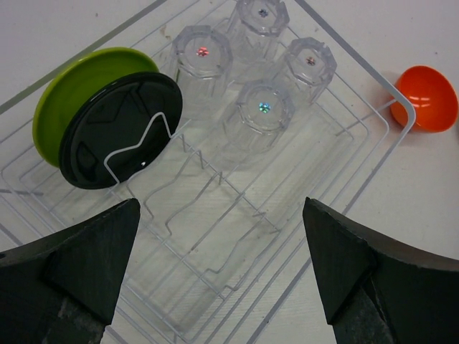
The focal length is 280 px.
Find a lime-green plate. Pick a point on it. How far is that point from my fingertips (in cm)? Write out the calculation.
Where the fingertips would meet: at (218, 220), depth ≈ 14.8 cm
Lime-green plate: at (74, 97), depth ≈ 24.3 cm
Forward = object depth − fingertip depth = 24.3 − 14.8 = 9.5 cm
Right of the fingertips ≈ -13.1 cm
Down from the fingertips ≈ -9.2 cm
Distance = √(forward² + right² + down²) = √(9.5² + (-13.1)² + (-9.2)²) = 18.6 cm
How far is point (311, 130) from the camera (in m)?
0.437
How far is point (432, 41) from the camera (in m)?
0.542
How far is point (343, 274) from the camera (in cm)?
10.0
